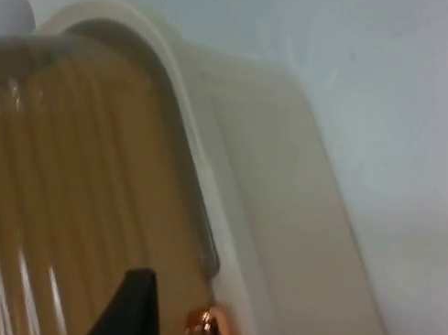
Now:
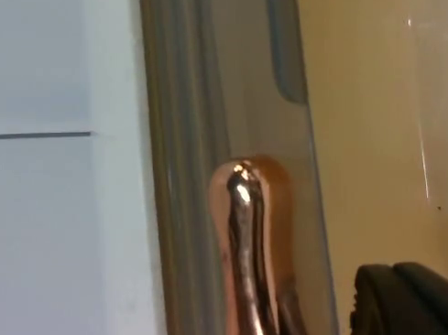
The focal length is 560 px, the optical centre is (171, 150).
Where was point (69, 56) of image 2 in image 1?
out of view
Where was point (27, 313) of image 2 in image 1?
out of view
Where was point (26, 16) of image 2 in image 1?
out of view
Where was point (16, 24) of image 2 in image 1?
out of view
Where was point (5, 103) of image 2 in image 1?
out of view
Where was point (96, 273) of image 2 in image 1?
out of view
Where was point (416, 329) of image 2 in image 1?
on the gripper
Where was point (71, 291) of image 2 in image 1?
out of view
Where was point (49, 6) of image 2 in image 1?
out of view
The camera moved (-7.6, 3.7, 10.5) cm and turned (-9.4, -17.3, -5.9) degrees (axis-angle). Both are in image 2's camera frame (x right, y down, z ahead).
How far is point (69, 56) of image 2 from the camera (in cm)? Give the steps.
In image 1: out of view, so can't triangulate
Depth by eye ≈ 37.7 cm
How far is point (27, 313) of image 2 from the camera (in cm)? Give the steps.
In image 1: out of view, so can't triangulate
Depth by eye ≈ 39.4 cm
